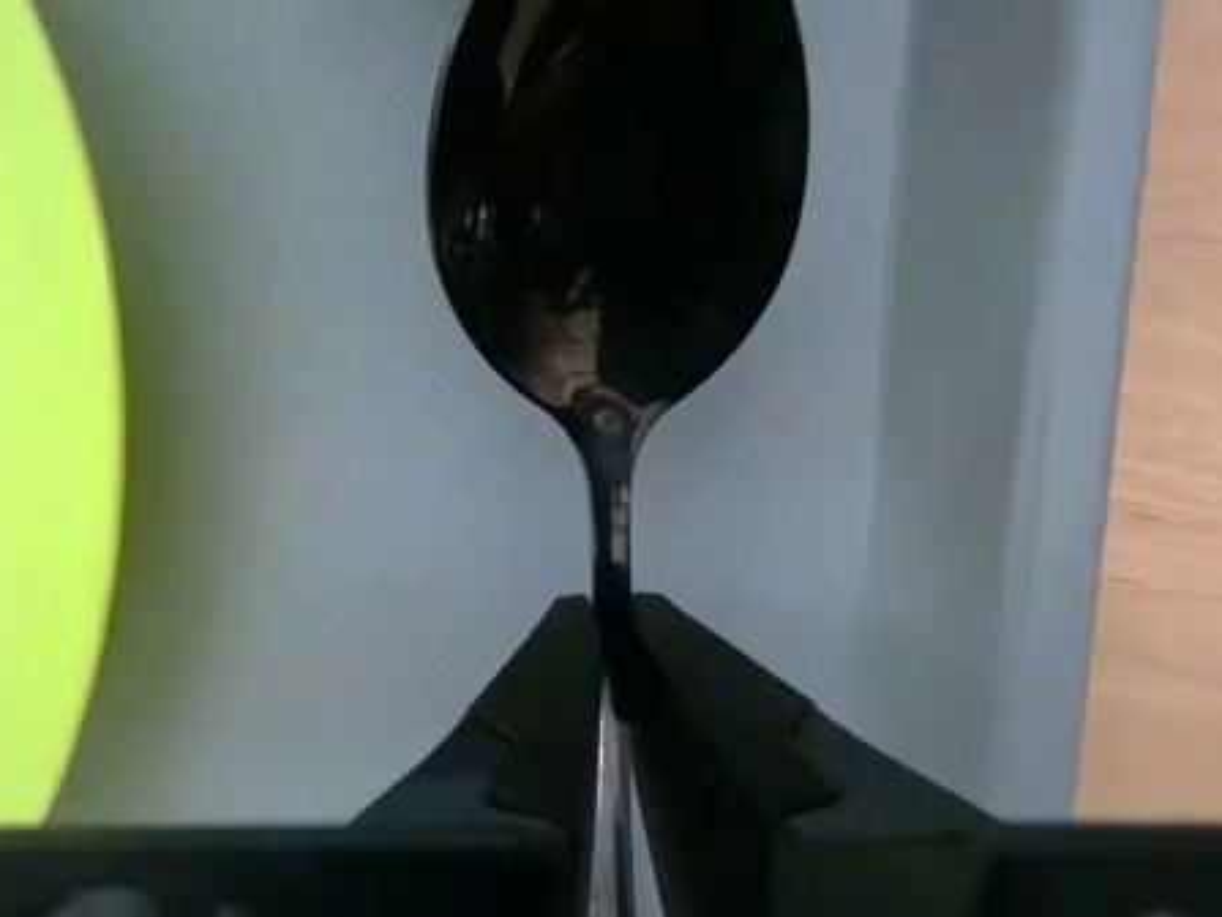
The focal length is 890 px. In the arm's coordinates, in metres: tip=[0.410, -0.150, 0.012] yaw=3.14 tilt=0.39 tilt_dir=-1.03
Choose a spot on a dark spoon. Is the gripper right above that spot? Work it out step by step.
Dark spoon: pixel (617, 222)
Spot straight below the gripper: (629, 626)
Error right in the picture ≈ 0.000 m
Error up in the picture ≈ 0.048 m
Picture right, in the arm's axes = (cos(yaw), sin(yaw)) = (cos(3.14), sin(3.14)) = (-1.000, 0.002)
Picture up, in the arm's axes = (-sin(yaw), cos(yaw)) = (-0.002, -1.000)
Move = error right · picture right + error up · picture up = 0.000 · (-1.000, 0.002) + 0.048 · (-0.002, -1.000) = (0.000, -0.048) m
Target = tip + move = (0.410, -0.150) + (0.000, -0.048) = (0.410, -0.198) m
Distance to move = √(0.000² + (-0.048)²) = 0.048 m
Lined up (within 0.02 m)? 0.048 ≥ 0.02, so no
